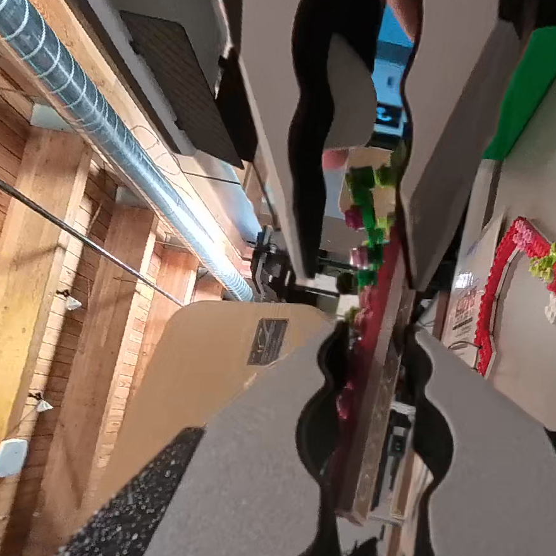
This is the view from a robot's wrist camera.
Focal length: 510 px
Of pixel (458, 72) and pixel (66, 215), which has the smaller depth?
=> pixel (458, 72)
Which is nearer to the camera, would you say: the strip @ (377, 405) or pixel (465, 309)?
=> strip @ (377, 405)
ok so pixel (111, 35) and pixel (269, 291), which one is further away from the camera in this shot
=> pixel (269, 291)
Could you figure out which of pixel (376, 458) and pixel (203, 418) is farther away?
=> pixel (203, 418)
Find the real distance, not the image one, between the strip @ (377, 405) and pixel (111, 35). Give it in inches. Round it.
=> 22
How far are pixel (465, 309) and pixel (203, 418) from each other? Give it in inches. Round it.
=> 13
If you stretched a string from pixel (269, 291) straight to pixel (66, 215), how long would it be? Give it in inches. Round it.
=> 94
